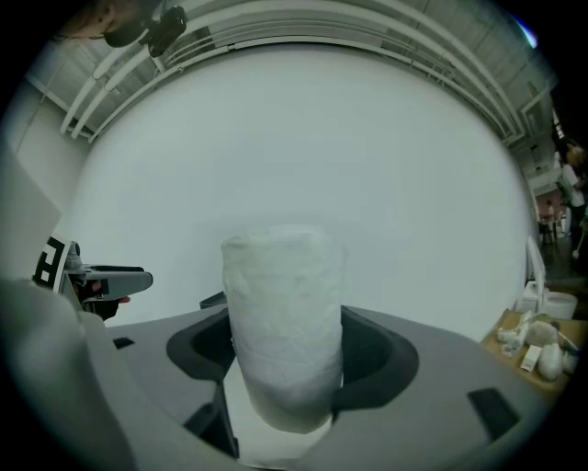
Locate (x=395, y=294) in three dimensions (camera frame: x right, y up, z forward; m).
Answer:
(0.242, -0.140, 0.270)

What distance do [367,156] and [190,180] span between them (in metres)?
0.480

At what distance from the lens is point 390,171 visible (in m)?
0.312

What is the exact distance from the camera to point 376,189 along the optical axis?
304mm

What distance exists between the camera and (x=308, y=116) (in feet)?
1.117

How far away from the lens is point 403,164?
31.7 cm

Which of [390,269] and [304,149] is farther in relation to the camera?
[304,149]

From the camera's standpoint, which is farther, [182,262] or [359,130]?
[359,130]

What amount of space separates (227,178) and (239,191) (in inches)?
2.16

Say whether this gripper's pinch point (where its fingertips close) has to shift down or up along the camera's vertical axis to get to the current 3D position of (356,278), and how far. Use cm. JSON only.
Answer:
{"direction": "down", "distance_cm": 3.9}

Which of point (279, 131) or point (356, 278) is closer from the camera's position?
point (356, 278)

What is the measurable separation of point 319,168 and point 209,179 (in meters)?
0.276

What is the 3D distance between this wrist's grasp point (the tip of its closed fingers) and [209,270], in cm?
25.1

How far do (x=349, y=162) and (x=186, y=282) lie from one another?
499 mm

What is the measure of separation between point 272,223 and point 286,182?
10.0cm

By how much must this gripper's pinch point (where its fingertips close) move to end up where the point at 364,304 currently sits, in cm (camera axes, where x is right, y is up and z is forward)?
(16.5, -10.0, 16.3)

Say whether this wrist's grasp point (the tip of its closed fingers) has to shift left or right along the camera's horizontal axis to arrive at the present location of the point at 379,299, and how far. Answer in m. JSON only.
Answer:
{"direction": "right", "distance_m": 0.205}

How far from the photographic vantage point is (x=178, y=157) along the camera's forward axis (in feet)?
1.073

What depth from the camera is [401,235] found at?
288 mm

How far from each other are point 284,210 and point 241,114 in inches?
14.47

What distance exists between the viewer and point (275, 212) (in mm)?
297

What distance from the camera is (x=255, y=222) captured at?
294mm

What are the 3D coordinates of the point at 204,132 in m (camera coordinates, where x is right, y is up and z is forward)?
(-0.284, 0.333, 0.340)

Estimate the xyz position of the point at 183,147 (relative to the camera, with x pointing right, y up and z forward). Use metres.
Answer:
(-0.352, 0.283, 0.333)

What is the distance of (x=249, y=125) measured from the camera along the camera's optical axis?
1.105ft
